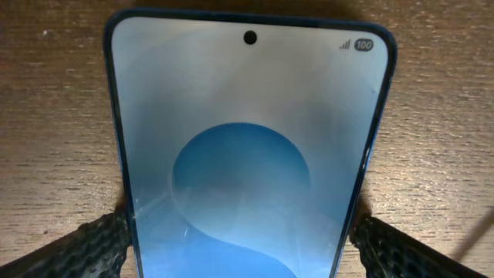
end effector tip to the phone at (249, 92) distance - 5.4 cm.
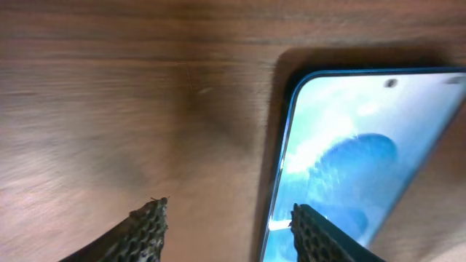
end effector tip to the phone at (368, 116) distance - 6.7 cm.
